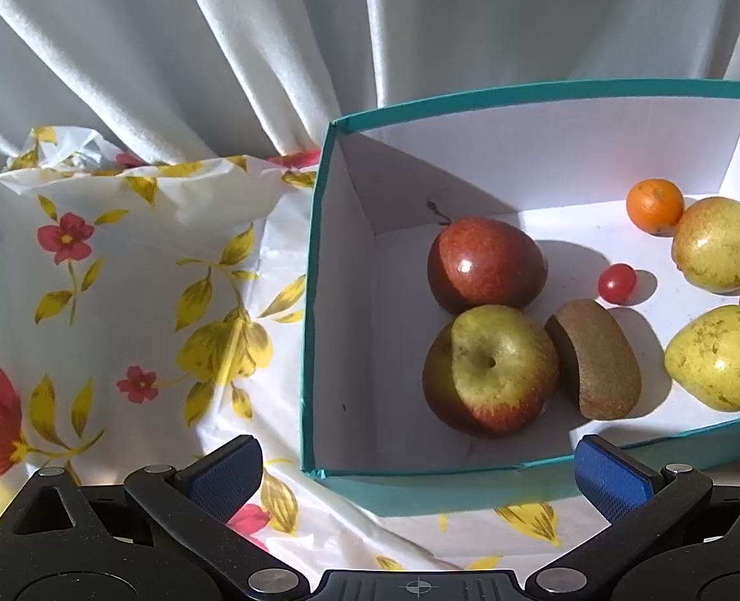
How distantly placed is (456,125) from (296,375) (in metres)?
0.19

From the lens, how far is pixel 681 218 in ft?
0.90

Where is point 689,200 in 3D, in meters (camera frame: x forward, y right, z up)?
(0.307, 0.239, 0.079)

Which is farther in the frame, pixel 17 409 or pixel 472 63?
pixel 472 63

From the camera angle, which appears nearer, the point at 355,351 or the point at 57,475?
the point at 57,475

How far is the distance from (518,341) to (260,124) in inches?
12.34

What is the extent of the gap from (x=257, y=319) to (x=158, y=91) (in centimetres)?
22.7

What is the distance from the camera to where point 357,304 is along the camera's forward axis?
289mm

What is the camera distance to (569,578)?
0.186 feet

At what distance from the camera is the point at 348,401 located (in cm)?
24.2

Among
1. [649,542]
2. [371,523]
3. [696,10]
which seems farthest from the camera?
[696,10]

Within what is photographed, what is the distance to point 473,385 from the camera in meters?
0.22

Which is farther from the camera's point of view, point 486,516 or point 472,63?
point 472,63

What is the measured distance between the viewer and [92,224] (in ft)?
1.05

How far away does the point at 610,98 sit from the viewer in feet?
0.82

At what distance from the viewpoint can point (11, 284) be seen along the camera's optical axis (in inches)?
10.87

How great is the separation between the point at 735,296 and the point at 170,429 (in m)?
0.40

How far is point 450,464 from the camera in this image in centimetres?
25.8

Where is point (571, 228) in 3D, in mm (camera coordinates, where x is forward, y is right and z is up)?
(320, 140, 51)

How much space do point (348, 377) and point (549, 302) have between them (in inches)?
5.44

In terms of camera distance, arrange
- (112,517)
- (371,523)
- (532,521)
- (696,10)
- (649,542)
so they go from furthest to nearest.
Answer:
(696,10)
(371,523)
(532,521)
(112,517)
(649,542)

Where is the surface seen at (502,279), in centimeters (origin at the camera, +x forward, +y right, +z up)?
(25.1, 6.9, 1.1)
